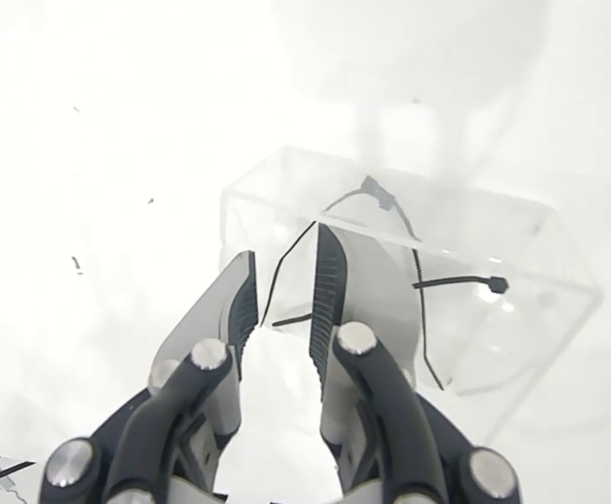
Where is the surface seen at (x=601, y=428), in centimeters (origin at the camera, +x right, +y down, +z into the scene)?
(11.1, 6.7, 15.6)

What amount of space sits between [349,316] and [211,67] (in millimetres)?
95

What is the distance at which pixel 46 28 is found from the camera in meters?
0.139

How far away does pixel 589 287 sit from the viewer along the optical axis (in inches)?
5.08

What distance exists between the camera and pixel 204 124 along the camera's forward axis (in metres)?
0.140

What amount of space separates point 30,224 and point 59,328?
8.2 cm

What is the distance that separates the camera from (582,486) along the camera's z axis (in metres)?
0.174

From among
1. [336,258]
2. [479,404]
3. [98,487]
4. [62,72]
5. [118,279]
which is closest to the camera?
[98,487]

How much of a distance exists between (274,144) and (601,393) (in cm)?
14.8

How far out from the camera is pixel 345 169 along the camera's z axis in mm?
132

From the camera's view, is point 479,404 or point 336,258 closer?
point 336,258

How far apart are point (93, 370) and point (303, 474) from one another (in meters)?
0.160

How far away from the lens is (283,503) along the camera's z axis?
0.268 meters

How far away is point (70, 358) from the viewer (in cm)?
26.2

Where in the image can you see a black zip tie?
(499,284)

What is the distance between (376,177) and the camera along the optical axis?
130 millimetres

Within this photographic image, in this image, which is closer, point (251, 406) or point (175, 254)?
point (175, 254)

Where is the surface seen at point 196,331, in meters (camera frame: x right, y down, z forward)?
(-0.027, 0.020, 0.092)

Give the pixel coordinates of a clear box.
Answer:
[521, 309]
